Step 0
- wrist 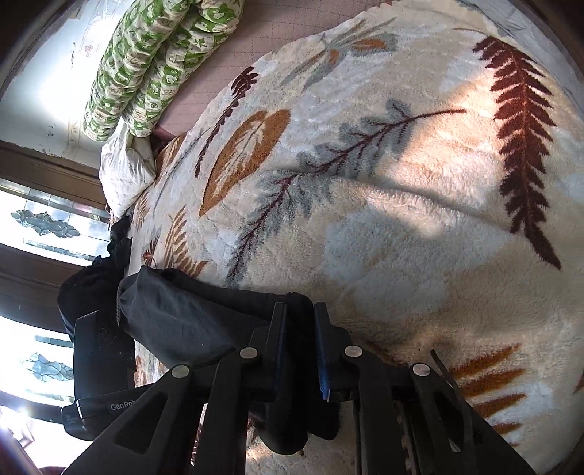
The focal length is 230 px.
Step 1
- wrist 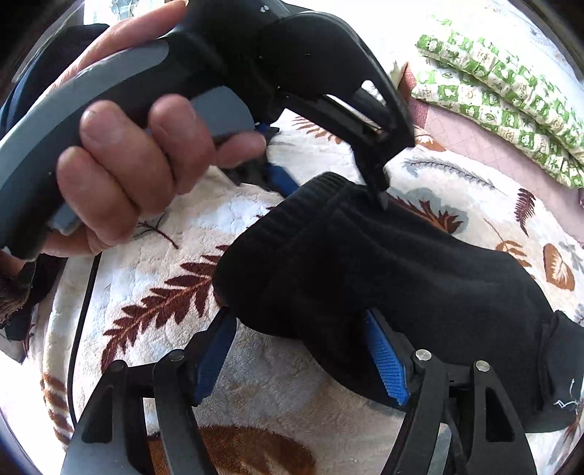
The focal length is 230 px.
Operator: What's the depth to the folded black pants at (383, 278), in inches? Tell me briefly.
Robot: Depth: 5.5 inches.
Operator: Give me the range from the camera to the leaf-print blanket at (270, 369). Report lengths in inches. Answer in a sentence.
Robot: I'd say 4.7 inches.
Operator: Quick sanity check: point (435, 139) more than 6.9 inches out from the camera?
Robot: yes
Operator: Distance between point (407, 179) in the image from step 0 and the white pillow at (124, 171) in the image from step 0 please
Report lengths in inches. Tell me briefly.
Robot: About 28.1 inches, straight-line.
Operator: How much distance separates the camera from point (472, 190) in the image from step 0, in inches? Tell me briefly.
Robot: About 3.6 inches from the camera.
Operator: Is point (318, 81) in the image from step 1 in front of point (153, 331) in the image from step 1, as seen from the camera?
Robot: yes
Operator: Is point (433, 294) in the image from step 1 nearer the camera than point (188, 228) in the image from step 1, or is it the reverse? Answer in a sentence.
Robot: Point (433, 294) in the image from step 1 is closest.
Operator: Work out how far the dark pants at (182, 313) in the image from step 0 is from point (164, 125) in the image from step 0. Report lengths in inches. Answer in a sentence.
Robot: I'd say 20.1 inches.
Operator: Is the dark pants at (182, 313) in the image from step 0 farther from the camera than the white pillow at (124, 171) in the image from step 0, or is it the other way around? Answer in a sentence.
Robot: The white pillow is farther.
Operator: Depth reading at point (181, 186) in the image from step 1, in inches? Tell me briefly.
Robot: Close to 3.4 inches.
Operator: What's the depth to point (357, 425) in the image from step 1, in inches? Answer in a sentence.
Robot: The depth is 3.8 inches.
